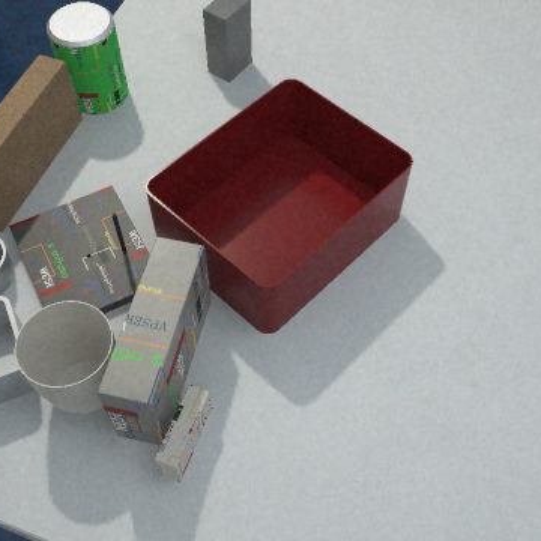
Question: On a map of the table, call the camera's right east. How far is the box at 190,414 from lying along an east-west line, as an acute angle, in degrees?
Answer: 70°

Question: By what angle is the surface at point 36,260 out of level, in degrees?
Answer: 0°

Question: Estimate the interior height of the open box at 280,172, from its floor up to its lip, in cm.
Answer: 8.6cm

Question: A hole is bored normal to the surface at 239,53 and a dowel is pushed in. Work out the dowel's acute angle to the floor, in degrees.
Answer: 0°

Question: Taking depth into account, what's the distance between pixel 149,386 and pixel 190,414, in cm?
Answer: 6.3cm

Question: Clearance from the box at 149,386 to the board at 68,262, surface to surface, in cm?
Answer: 0.7cm

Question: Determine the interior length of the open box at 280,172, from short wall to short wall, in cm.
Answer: 21.2cm

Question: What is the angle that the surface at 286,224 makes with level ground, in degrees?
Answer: 0°

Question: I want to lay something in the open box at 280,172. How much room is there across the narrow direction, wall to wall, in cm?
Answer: 17.1cm

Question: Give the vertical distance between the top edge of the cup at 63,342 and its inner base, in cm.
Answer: 8.8cm

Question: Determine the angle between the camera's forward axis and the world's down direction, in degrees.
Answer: 33°

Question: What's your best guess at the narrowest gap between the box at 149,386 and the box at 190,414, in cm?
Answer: 0.6cm

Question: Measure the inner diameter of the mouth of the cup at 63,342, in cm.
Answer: 8.0cm

